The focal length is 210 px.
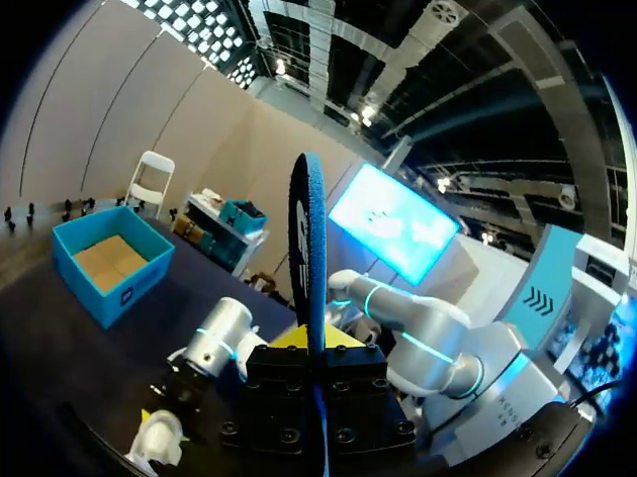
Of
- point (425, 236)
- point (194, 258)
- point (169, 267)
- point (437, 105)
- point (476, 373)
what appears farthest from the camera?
point (437, 105)

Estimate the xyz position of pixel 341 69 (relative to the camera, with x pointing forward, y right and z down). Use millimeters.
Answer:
(5100, 709, -5278)

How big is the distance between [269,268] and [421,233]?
1650 mm

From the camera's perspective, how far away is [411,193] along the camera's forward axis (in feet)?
5.445

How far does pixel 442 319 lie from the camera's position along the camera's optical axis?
0.317 meters

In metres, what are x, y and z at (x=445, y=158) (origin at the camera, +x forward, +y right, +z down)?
(5.827, 4.191, -2.677)

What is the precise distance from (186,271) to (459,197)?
28.615 ft

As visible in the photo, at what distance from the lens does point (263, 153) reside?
2.220m

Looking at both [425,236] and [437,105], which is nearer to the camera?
[425,236]

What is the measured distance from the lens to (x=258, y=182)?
2279 mm

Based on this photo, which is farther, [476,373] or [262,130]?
[262,130]

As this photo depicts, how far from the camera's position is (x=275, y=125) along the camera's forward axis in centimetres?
215.5

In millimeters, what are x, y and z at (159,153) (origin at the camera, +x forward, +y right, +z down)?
(1714, -1728, -940)

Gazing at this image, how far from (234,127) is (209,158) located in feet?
1.547

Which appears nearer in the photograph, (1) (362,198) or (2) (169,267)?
(2) (169,267)

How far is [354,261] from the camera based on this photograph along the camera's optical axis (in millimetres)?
2173

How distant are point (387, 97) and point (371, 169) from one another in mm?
5266

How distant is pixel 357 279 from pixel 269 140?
209.6cm

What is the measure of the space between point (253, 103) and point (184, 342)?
259.5 centimetres

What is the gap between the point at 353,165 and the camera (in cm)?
213.1

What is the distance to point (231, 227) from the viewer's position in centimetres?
161.7

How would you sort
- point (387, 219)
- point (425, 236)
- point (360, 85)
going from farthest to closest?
point (360, 85)
point (387, 219)
point (425, 236)

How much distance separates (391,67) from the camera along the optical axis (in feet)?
12.859
